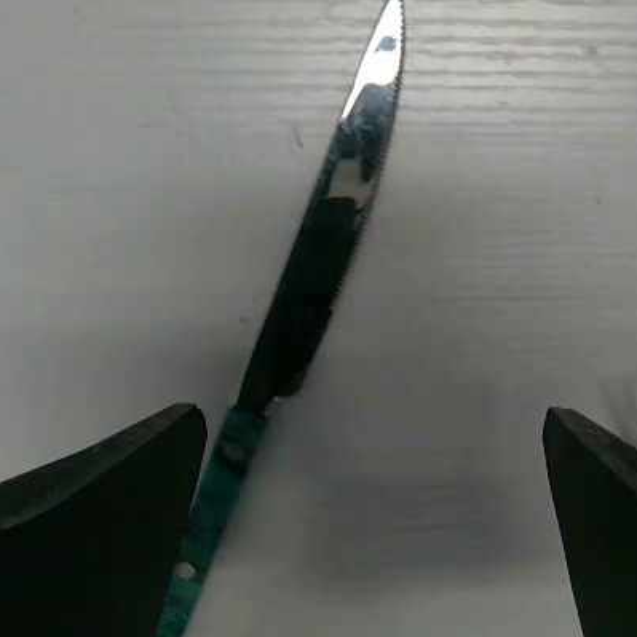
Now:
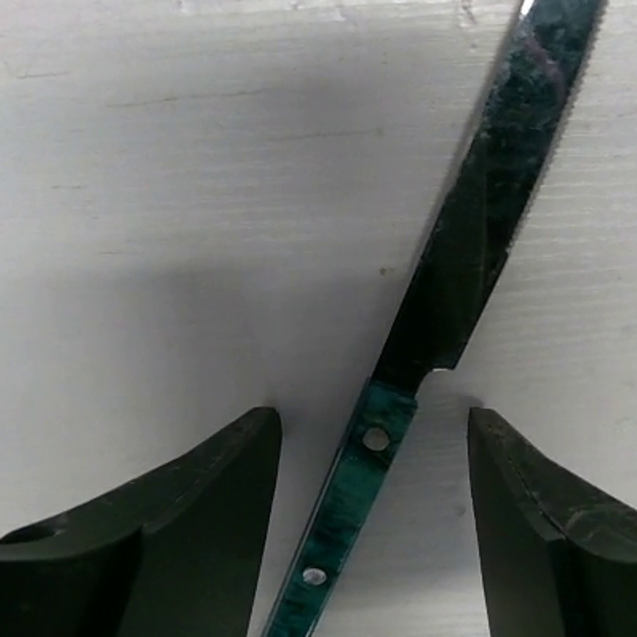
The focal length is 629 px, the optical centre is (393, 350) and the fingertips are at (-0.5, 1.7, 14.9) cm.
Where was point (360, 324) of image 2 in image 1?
[225, 360]
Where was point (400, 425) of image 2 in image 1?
[252, 440]
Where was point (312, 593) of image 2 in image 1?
[184, 586]
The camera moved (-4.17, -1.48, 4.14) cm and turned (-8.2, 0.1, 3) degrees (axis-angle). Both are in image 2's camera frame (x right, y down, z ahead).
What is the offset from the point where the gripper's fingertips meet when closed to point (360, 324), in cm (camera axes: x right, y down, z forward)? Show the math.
In image 1: (225, 360)
Lens distortion: small
Without the rotation = (225, 360) rotated by (8.2, -0.1, -3) degrees = (221, 278)
Shift in x = 221 - 360 = -139 px
Pixels from centre = 221 - 393 = -172 px
Depth = (focal length · move right - pixels from centre · move ahead) / shift = (629 · (-4.17) - (-172) · 4.14) / (-139) = (-2622.93 - (-712.08)) / (-139) = -1910.85 / (-139) = 13.7 cm
Right of the camera = (x - centre x) · depth / focal length = (360 - 393) · 13.7 / 629 = -0.7 cm
Down from the camera = (y - centre y) · depth / focal length = (324 - 350) · 13.7 / 629 = -0.6 cm
Offset = (right, down, depth) - fingertips = (-0.7, -0.6, 13.7) - (-0.5, 1.7, 14.9) = (-0.2, -2.3, -1.2) cm
Between the fingers? no
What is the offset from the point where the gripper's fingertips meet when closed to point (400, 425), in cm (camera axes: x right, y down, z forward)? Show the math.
In image 1: (252, 440)
Lens distortion: small
Without the rotation = (252, 440) rotated by (8.2, -0.1, -3) degrees = (255, 357)
Shift in x = 255 - 400 = -145 px
Pixels from centre = 255 - 393 = -138 px
Depth = (focal length · move right - pixels from centre · move ahead) / shift = (629 · (-4.17) - (-138) · 4.14) / (-145) = (-2622.93 - (-571.32)) / (-145) = -2051.61 / (-145) = 14.1 cm
Right of the camera = (x - centre x) · depth / focal length = (400 - 393) · 14.1 / 629 = 0.2 cm
Down from the camera = (y - centre y) · depth / focal length = (425 - 350) · 14.1 / 629 = 1.7 cm
Offset = (right, down, depth) - fingertips = (0.2, 1.7, 14.1) - (-0.5, 1.7, 14.9) = (0.7, 0.0, -0.8) cm
Between the fingers? yes
